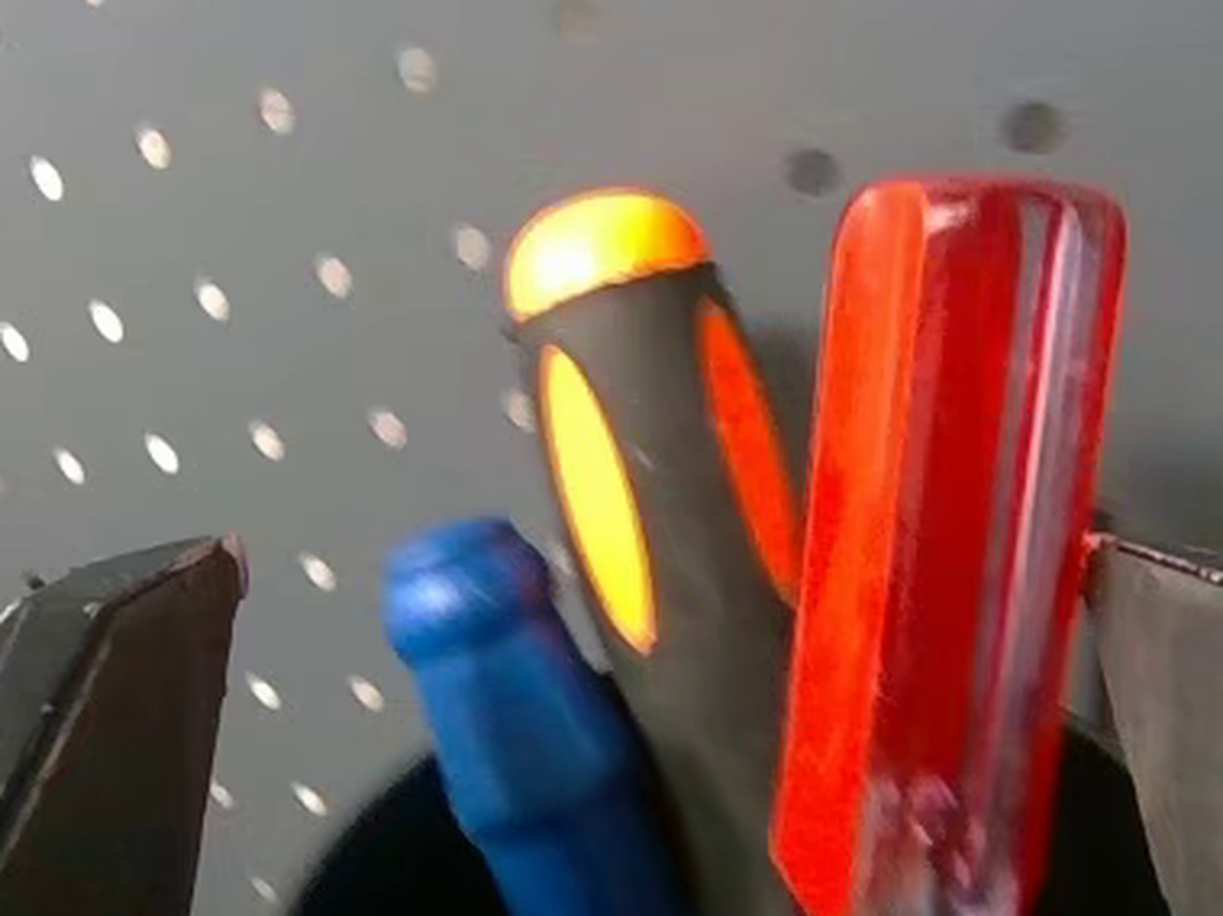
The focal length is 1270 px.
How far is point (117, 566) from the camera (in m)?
0.090
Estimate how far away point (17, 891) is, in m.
0.064
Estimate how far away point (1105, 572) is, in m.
0.103
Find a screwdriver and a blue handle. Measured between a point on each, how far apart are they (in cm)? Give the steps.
Screwdriver: pixel (972, 288), depth ~ 10.0 cm
Blue handle: pixel (543, 769), depth ~ 13.7 cm
Offset in the image plane ~ 5.8 cm
Depth offset = 13.7 - 10.0 = 3.7 cm
Straight-line distance = sqrt(offset in the image plane**2 + depth offset**2) = sqrt(5.8**2 + 3.7**2) = 6.9 cm
